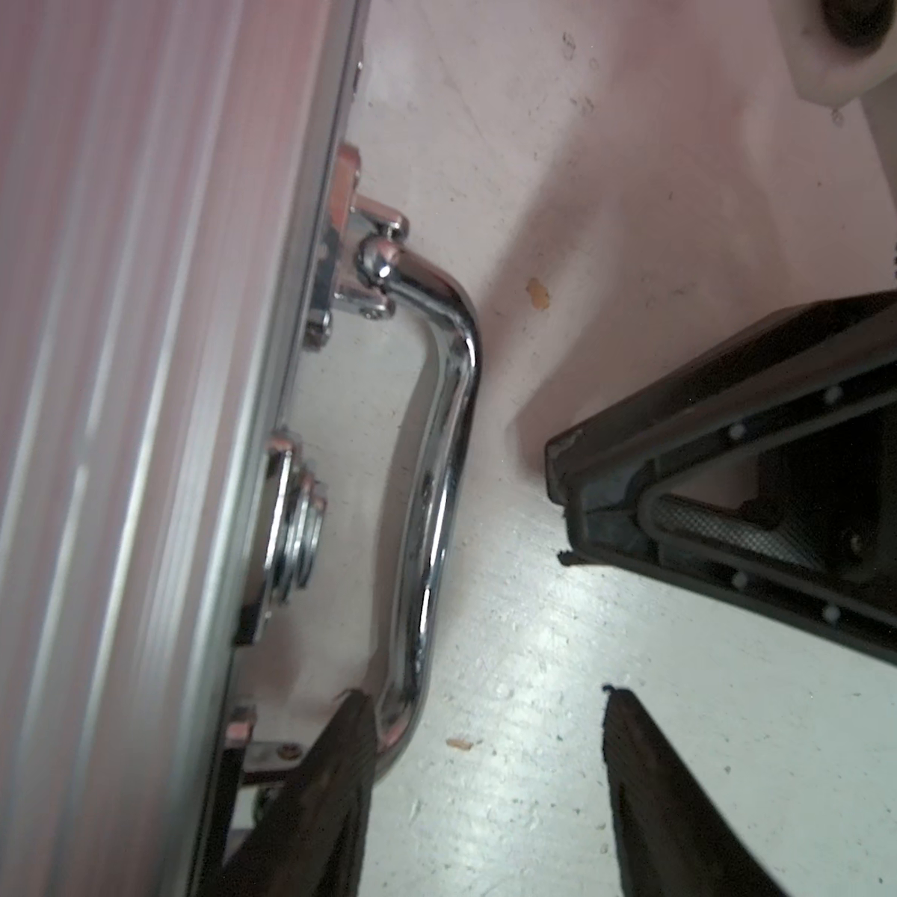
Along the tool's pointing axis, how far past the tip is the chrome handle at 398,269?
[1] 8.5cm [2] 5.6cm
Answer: [2]
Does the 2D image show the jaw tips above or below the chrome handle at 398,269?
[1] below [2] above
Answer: [1]
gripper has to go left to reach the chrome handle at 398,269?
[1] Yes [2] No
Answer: [1]
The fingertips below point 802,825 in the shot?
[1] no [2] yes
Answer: [1]
